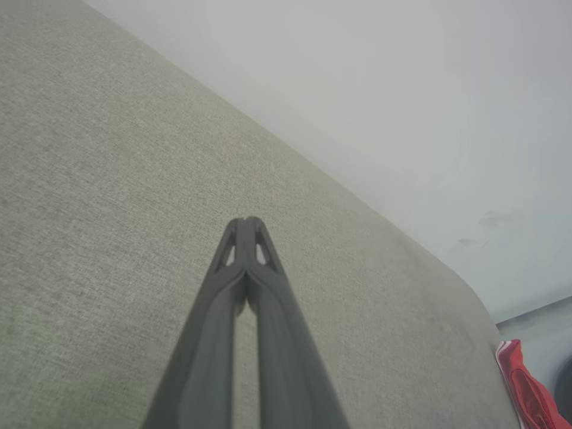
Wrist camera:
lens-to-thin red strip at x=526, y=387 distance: 44.6 centimeters
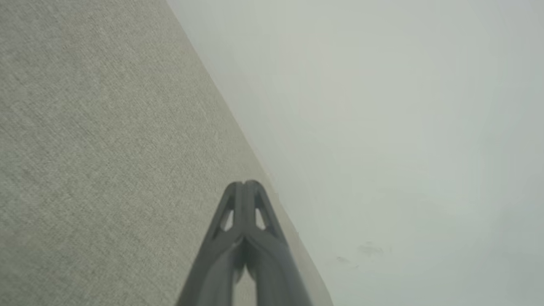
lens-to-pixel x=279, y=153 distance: 73.5 centimeters
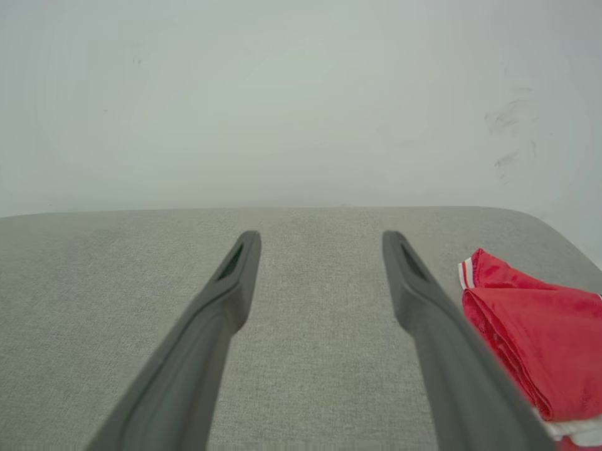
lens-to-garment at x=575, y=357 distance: 21.6 centimeters
